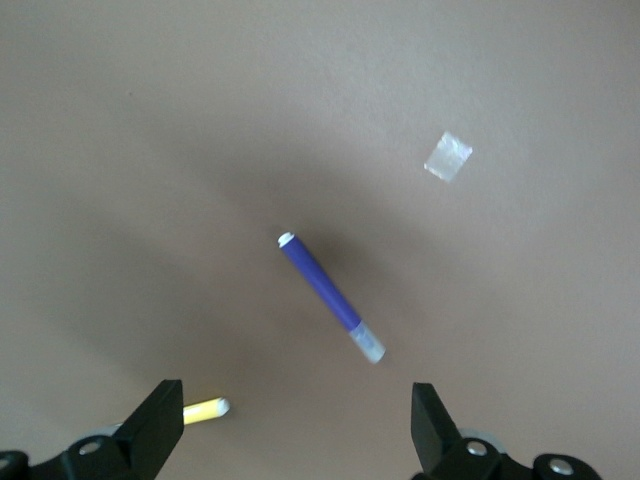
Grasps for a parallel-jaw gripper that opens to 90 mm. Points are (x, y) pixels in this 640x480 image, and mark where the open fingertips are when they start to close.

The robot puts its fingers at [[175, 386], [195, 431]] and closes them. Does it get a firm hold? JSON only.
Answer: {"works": false, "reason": "slips"}

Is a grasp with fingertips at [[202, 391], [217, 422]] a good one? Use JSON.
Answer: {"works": true}

